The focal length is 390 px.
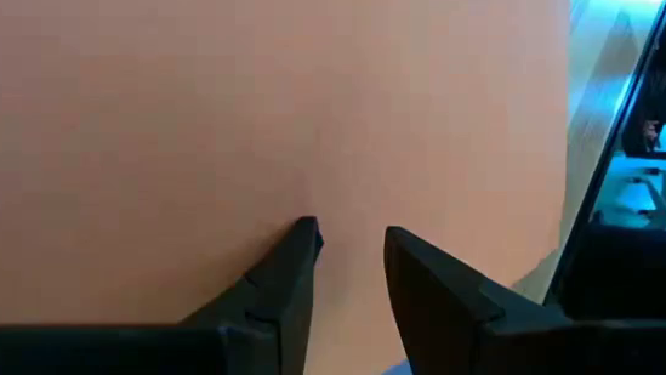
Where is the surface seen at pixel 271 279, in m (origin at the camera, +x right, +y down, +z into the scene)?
(-0.012, 0.017, 0.073)

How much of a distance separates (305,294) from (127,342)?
0.051 meters

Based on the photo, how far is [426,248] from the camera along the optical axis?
0.091m

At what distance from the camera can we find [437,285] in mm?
73

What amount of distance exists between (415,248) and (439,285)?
0.061 feet

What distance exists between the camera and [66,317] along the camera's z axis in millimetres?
80

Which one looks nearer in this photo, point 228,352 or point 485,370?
point 228,352

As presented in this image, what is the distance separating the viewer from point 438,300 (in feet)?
0.237

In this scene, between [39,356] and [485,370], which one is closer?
[39,356]

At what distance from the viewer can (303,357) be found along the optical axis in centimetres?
8.7

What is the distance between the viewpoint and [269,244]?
4.28 inches

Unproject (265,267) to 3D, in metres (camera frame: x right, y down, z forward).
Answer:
(-0.014, 0.016, 0.078)

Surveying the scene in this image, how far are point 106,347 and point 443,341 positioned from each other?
5.6cm

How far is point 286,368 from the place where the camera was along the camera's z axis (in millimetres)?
67

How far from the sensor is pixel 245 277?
2.89 inches

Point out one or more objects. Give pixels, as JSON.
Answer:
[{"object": "orange-coral sheet", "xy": [342, 200]}]
